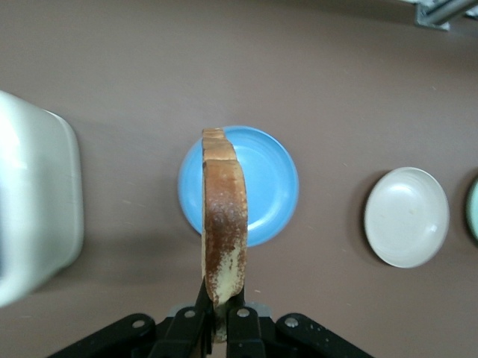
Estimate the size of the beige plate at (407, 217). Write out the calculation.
Real size ≈ 20.0 cm
Edges: (406, 167), (406, 268)
Size in the image = 268 − 167 = 101 px
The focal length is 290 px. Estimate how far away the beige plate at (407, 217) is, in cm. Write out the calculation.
Depth = focal length × real size ÷ size in the image = 290 × 20.0 ÷ 101 = 57.4 cm
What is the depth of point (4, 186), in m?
0.275
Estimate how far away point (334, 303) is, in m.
0.552
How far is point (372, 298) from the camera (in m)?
0.573
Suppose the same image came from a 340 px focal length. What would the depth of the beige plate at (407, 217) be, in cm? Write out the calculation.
Depth = focal length × real size ÷ size in the image = 340 × 20.0 ÷ 101 = 67.3 cm
